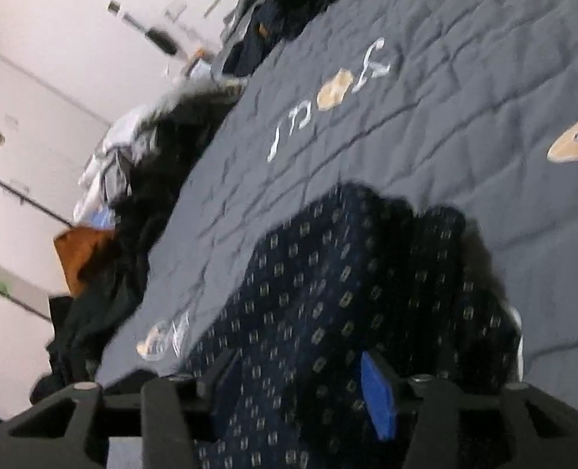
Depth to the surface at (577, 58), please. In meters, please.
0.222
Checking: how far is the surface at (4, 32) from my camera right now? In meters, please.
2.001
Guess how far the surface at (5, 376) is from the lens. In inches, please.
79.8
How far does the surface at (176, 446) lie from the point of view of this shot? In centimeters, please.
6.4
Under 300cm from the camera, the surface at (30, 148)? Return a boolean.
True
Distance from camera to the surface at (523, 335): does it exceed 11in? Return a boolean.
False
